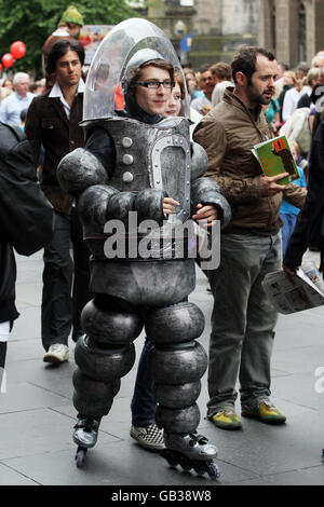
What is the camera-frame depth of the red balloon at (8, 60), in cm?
2493.0
